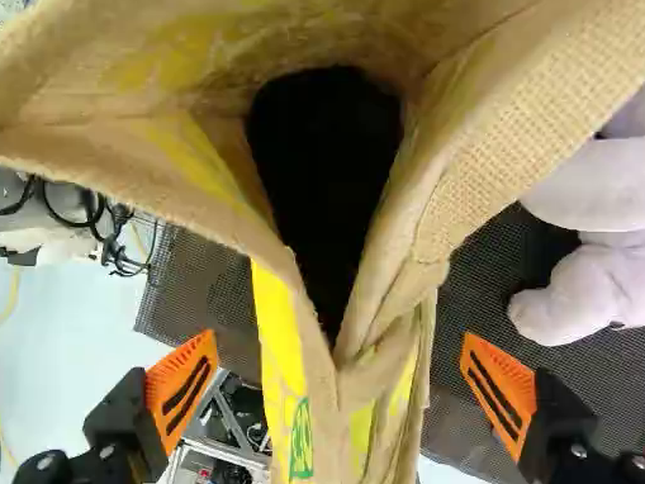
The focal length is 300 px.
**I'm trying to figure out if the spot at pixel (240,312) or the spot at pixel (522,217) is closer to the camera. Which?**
The spot at pixel (522,217)

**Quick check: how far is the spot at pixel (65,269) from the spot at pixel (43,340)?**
Roughly 34.0 centimetres

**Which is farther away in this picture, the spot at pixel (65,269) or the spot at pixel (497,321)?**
The spot at pixel (65,269)

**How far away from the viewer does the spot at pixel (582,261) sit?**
Roughly 29.9 centimetres

